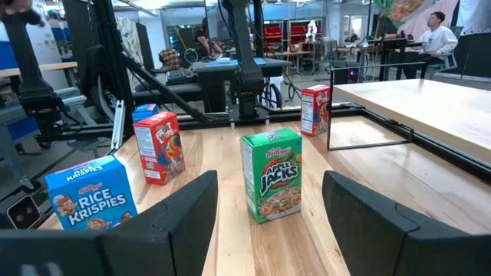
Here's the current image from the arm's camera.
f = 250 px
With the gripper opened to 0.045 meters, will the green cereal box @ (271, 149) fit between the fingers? nope
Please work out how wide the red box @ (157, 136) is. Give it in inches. around 3.0 inches
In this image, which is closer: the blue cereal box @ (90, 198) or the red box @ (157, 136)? the blue cereal box
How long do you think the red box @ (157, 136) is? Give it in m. around 0.127 meters
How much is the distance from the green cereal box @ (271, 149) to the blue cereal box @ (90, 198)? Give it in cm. around 21.3 centimeters
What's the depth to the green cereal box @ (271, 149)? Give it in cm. around 31.7 centimeters
